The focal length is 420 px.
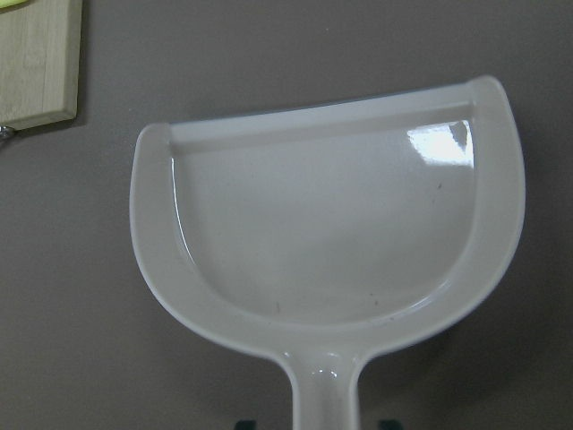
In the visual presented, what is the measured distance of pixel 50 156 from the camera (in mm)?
347

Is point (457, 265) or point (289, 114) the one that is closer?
point (457, 265)

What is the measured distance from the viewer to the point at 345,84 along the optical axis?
0.296m

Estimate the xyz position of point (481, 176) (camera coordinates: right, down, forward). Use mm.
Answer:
(119, -25, 256)

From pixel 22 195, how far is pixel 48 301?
0.310ft

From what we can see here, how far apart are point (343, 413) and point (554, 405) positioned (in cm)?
11.9

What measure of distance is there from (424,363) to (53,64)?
36.4 centimetres

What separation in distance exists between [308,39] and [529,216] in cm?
19.5

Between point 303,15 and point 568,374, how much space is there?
0.293m

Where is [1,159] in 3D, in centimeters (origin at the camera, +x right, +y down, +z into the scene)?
(-24.8, -5.0, 35.9)

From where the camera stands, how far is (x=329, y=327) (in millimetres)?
253

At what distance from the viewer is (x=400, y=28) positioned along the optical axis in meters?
0.295

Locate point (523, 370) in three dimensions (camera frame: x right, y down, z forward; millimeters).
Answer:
(134, 87, 235)

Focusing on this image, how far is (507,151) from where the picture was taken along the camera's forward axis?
247 mm

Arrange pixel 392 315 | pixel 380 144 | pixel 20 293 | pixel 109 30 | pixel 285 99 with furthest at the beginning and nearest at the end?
pixel 109 30, pixel 20 293, pixel 285 99, pixel 380 144, pixel 392 315

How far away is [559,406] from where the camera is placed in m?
0.227

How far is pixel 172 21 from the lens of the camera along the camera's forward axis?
1.130 feet

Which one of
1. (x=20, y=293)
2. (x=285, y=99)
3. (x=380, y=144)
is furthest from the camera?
(x=20, y=293)

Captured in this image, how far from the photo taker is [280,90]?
30.8 cm

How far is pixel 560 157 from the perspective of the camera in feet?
0.829

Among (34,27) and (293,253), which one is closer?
(293,253)

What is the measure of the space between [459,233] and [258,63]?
19.0 centimetres
